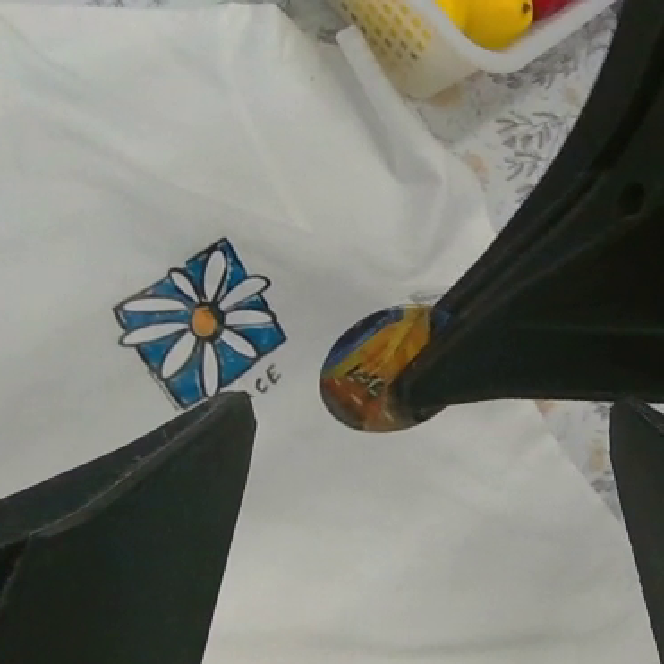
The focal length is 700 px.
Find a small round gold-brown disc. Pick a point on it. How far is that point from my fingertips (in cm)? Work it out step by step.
Where the fingertips would meet: at (428, 413), depth ≈ 14.9 cm
Small round gold-brown disc: at (371, 369), depth ≈ 19.2 cm
Ahead = object depth − fingertip depth = 19.2 − 14.9 = 4.3 cm
Right of the fingertips ≈ -1.6 cm
Down from the fingertips ≈ -0.7 cm
Distance = √(ahead² + right² + down²) = √(4.3² + (-1.6)² + (-0.7)²) = 4.6 cm
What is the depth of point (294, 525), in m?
0.39
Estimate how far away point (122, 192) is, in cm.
39.1
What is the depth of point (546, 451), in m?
0.48
